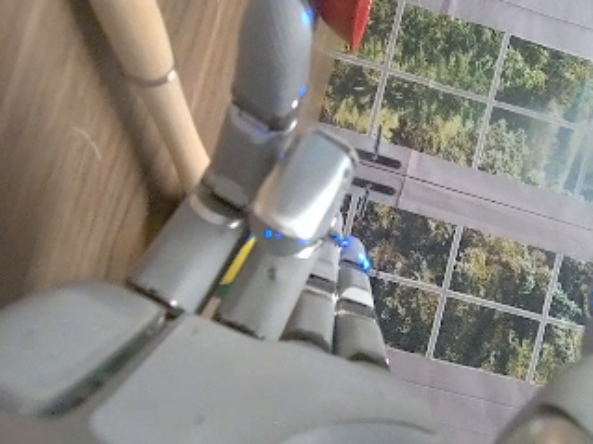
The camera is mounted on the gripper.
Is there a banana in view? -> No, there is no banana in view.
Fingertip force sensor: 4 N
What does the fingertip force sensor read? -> The fingertip force sensor reads 4 N.
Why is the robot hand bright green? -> The robot hand isn't green; it is grey.
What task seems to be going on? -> The robot hand seems to be reaching for or handling something near its fingers, though the exact task isn't clear.
Is distance camera to point [365, 86] smaller than 100 centimetres? Reply YES or NO. -> YES
Find the depth of point [77, 65]. -> Approximately 14.3 centimetres.
